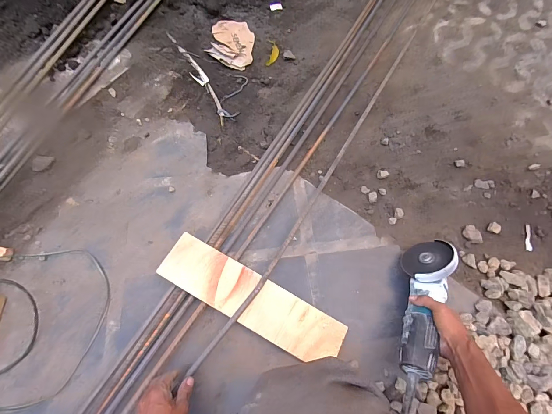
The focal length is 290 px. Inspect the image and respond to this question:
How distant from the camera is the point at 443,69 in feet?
3.142

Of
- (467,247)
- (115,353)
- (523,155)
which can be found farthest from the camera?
(523,155)

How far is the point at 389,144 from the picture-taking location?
85.1cm

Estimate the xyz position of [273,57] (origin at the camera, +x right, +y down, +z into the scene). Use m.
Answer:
(-0.009, -0.488, 0.963)

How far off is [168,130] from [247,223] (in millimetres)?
360

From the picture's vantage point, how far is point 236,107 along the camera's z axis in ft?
2.885

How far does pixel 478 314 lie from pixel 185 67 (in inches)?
38.69

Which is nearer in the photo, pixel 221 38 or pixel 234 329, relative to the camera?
pixel 234 329

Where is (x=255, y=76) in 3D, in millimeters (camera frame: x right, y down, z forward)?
(-66, -415, 934)

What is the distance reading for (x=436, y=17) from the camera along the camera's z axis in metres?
1.049

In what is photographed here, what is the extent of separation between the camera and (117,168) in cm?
77.6

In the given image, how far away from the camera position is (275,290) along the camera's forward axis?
628 millimetres

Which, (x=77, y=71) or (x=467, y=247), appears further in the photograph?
(x=77, y=71)

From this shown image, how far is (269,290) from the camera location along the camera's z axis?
2.057ft

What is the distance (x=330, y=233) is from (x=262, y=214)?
0.173 m

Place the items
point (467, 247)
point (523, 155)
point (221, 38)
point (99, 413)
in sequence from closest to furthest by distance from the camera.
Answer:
point (99, 413) → point (467, 247) → point (523, 155) → point (221, 38)

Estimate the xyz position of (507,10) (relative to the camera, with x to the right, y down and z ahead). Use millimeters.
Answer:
(832, -705, 1055)

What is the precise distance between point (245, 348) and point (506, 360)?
20.41 inches

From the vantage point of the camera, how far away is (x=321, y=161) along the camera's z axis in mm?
817

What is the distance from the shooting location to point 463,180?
0.811 m

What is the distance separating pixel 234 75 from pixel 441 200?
2.322 feet

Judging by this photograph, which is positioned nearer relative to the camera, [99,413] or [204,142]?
[99,413]

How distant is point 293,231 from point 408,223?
0.309 meters
